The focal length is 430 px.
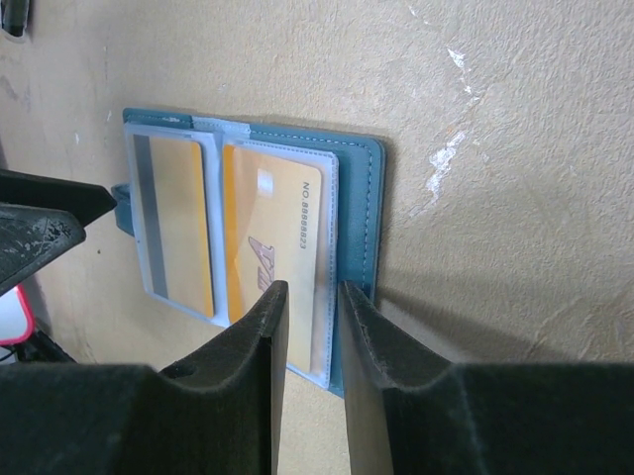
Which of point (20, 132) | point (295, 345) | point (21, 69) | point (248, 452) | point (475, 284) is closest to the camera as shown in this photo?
point (248, 452)

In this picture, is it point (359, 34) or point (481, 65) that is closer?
point (481, 65)

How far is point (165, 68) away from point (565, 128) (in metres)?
0.172

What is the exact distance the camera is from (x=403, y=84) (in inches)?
4.99

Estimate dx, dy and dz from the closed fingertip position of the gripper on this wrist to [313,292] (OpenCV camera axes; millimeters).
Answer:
(0, 3, 9)

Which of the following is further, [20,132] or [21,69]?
[20,132]

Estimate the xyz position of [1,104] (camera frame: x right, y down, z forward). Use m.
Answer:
(-0.276, -0.116, 0.374)

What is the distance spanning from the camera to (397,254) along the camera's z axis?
143mm

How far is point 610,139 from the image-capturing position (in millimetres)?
97

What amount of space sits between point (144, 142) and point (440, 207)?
0.470 feet

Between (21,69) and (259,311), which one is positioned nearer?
(259,311)

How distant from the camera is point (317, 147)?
144 mm

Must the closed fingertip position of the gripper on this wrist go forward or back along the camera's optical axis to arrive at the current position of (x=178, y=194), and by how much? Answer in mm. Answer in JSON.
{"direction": "forward", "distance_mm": 46}

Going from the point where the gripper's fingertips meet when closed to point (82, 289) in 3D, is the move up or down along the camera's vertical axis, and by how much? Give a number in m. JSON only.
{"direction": "down", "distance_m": 0.026}

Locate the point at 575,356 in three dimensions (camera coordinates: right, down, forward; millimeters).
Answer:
(69, 32, 114)

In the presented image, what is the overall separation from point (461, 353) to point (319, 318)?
52 mm

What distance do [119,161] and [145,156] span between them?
0.206 feet

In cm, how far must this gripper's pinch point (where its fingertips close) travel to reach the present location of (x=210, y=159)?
7.1

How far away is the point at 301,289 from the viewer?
0.533 ft

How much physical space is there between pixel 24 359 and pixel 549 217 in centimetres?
54.3

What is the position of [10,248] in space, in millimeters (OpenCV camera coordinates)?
(-119, 4, 165)

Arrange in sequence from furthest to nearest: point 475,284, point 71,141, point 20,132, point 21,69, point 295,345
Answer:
point 20,132
point 21,69
point 71,141
point 295,345
point 475,284

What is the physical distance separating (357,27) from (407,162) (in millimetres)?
44

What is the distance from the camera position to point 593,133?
99 millimetres

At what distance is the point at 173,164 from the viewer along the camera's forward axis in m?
0.192

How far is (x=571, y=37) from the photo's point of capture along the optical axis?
0.320 feet

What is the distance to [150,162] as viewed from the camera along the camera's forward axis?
20.3cm
